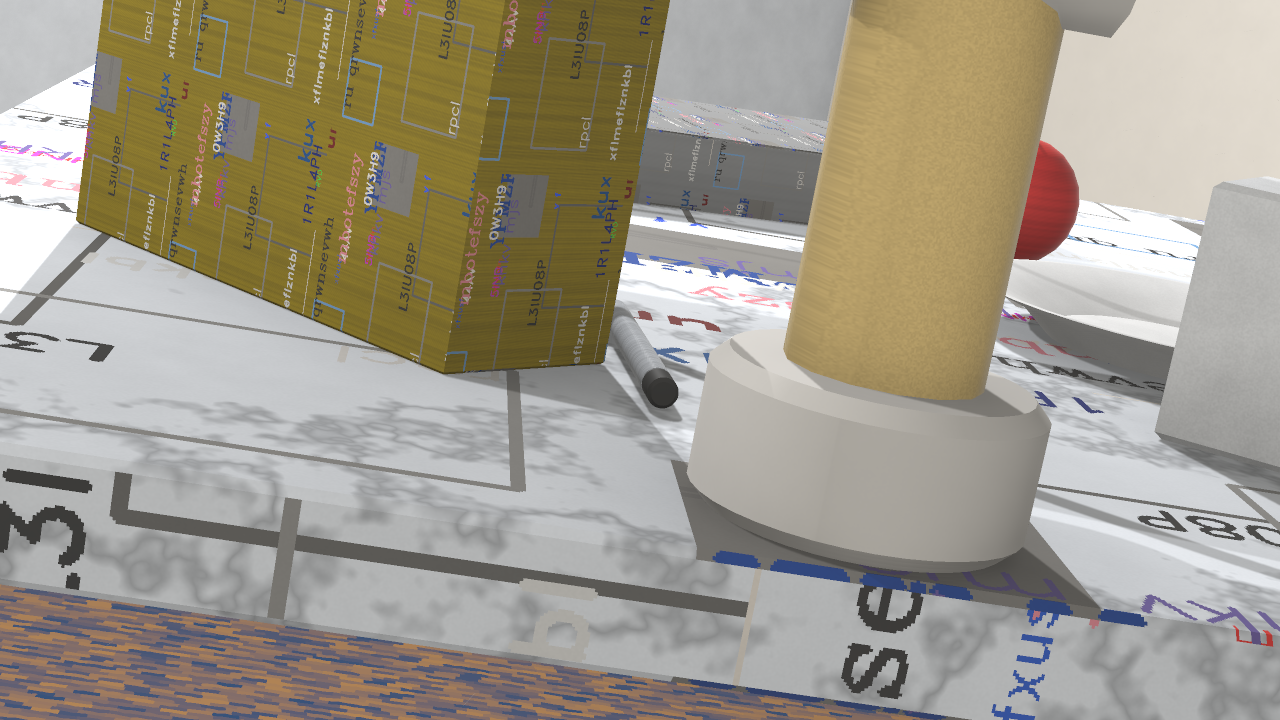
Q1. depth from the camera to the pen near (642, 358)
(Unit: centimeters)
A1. 57.7 cm.

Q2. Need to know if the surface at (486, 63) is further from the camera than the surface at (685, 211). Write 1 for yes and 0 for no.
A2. 0

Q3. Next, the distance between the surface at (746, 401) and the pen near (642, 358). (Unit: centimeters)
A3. 12.2 cm.

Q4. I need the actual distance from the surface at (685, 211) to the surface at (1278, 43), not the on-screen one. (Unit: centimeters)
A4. 296.6 cm.

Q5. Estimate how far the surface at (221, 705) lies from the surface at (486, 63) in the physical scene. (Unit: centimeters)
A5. 178.6 cm.

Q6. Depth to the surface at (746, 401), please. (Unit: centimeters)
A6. 45.7 cm.

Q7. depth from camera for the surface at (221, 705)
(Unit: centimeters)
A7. 222.1 cm.

